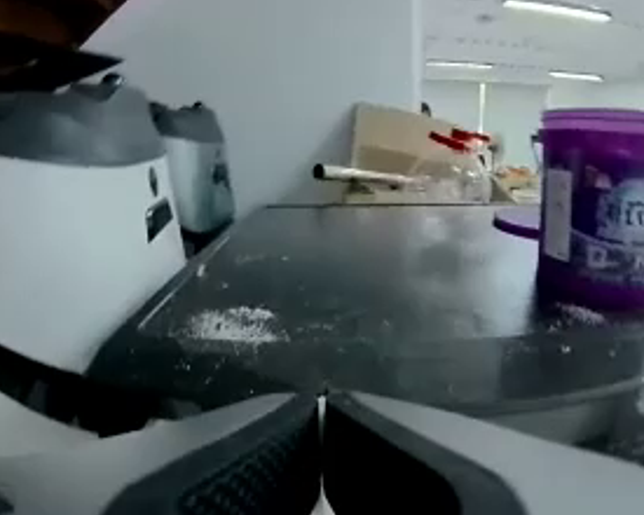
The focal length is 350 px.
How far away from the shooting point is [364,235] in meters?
0.48

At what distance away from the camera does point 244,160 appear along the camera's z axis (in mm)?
1552

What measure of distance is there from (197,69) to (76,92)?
1.16 m

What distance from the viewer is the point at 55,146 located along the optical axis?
0.35m

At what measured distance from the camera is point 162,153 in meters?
0.65

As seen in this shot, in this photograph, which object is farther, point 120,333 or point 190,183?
point 190,183

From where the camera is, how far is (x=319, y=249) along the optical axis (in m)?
0.43

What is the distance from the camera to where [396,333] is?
24.8 cm

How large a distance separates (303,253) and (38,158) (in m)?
0.33

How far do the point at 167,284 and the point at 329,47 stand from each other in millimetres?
1412

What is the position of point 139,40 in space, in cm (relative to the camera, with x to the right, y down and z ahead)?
(-83.0, -95.8, 131.4)

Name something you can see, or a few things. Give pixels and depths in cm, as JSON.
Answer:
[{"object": "purple tub", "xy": [619, 207], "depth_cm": 23.2}]

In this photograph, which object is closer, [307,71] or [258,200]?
[307,71]

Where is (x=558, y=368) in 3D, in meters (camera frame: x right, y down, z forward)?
(0.144, 0.071, 0.192)

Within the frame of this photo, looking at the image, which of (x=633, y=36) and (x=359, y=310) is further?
(x=633, y=36)

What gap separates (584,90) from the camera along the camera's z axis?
444.1cm

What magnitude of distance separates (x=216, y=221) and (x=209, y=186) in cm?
12.9

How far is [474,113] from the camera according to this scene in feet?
18.57
